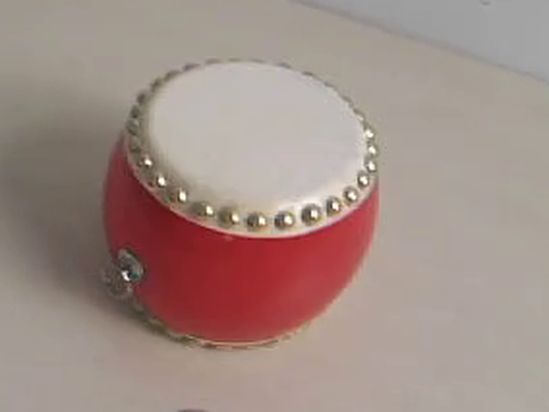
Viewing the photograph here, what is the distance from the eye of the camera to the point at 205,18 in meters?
0.680

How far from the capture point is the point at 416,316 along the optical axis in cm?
51.9

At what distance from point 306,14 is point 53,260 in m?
0.291

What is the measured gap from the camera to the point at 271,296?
0.443 metres

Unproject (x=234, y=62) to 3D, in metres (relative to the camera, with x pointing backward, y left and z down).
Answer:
(-0.478, 0.020, -0.071)

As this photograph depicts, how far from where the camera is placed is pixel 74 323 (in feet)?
1.577

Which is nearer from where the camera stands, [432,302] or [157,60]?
[432,302]

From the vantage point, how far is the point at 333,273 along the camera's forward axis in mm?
447

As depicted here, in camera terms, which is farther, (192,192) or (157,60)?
(157,60)

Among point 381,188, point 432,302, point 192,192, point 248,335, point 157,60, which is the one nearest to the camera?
point 192,192

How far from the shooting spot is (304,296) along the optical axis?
44.9 cm

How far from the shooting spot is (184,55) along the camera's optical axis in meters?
0.648

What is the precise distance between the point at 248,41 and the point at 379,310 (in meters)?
0.237

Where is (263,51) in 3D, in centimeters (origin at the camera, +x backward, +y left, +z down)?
(-66.2, 0.8, -10.6)

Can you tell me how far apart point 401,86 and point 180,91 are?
0.239 m

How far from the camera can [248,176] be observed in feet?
1.386

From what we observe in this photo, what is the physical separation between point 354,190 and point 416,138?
0.200 m
